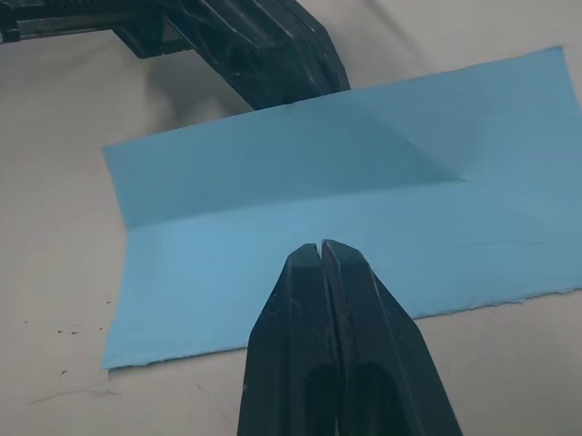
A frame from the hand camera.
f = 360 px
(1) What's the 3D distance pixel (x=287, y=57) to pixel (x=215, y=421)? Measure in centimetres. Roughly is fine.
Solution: 10 centimetres
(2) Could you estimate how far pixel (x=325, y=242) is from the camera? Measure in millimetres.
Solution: 92 millimetres
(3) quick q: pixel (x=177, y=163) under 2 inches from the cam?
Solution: no
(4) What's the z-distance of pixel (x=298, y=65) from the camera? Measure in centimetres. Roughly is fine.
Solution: 10 centimetres
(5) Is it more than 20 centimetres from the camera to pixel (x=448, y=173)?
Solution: no
